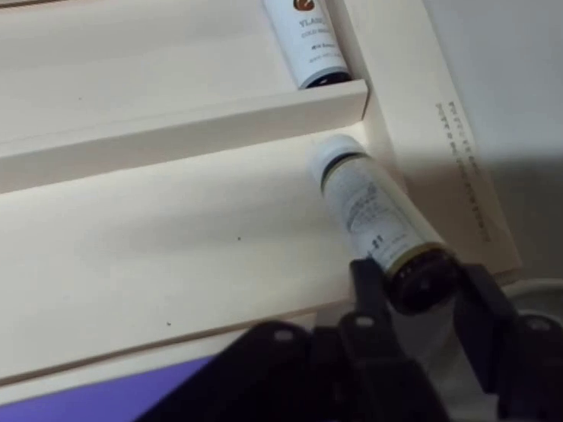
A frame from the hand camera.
> Can you estimate how far the like bottle near column 303, row 26 is from the small whitish bottle near column 378, row 209? No need to be exact.
104 mm
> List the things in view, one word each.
Bottles, tray, gripper
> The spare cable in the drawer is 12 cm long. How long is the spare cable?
The spare cable is 12 cm long.
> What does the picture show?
A dark gripper is at the dark end of a small bottle in a pale divided tray, with another bottle lying in the next compartment.
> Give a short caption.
A gripper reaches a small labelled bottle at the edge of a pale tray.
> What's the distance to the like bottle near column 303, row 26 from the camera position? No need to be exact.
245 mm
